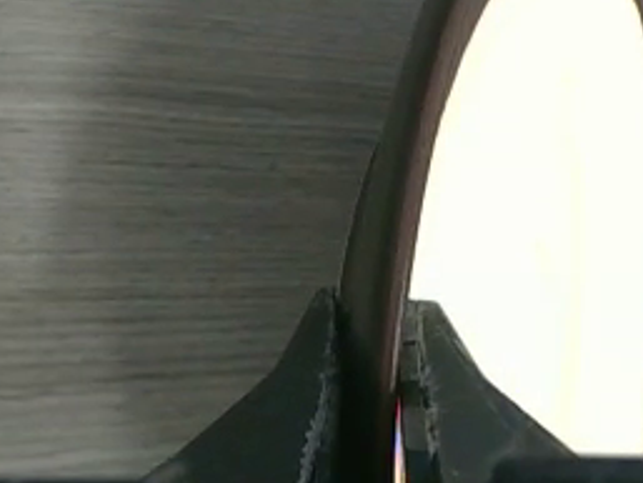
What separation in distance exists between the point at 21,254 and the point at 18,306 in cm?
1.1

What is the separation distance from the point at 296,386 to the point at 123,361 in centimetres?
12.7

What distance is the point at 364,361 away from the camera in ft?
0.39

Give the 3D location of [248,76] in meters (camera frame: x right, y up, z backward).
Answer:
(-0.017, 0.040, -0.238)

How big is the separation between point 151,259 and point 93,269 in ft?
0.04

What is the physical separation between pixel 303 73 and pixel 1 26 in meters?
0.07

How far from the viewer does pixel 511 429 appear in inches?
3.70

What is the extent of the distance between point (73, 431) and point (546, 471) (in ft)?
0.65

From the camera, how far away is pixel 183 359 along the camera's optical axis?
0.23 metres

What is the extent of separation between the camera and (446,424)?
0.313 feet

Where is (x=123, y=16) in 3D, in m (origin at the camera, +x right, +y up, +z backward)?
(-0.045, 0.051, -0.226)

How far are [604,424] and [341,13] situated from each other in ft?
0.41

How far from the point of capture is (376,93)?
9.91 inches

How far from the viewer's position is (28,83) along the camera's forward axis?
0.22m

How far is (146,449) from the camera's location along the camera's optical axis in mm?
229

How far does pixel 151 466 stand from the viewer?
229 millimetres

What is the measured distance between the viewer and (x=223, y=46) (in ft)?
0.77

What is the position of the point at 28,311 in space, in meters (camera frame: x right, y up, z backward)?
(-0.063, -0.015, -0.218)
